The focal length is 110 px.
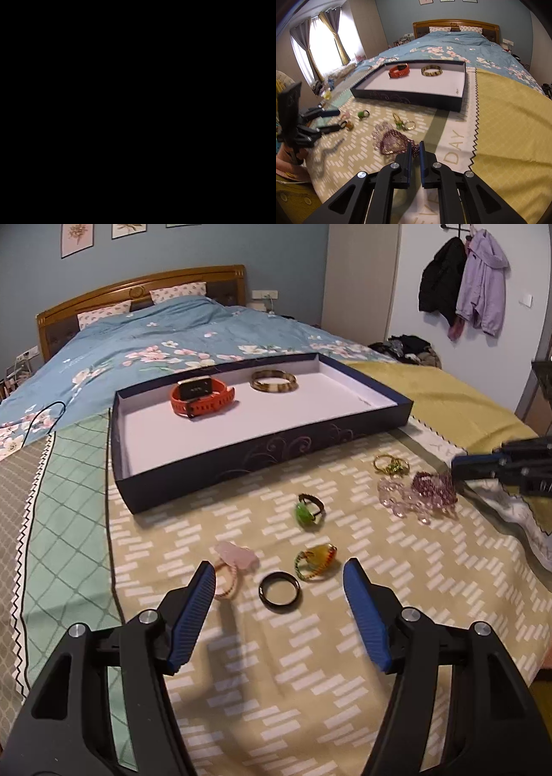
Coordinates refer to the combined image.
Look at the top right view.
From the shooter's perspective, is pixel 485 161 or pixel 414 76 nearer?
pixel 485 161

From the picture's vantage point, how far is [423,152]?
9.7cm

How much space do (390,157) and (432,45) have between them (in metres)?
0.981

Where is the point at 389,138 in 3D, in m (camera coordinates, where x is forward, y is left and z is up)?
(0.157, 0.038, -0.030)

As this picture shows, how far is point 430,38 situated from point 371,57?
1.589 metres

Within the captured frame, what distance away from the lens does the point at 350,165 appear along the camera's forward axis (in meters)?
0.138

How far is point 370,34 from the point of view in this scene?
182.3cm

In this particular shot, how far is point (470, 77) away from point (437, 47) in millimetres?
660

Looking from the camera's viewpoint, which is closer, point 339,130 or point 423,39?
point 339,130

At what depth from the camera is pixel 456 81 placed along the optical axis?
238 millimetres

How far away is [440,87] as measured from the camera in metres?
0.228

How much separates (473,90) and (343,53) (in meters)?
2.775

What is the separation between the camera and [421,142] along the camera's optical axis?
4.61 inches

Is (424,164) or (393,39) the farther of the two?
(393,39)

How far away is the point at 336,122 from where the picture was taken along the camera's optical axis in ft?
0.737

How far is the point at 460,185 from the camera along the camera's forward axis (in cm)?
6.1

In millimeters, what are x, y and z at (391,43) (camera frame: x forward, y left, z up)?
(2349, 660, 2115)
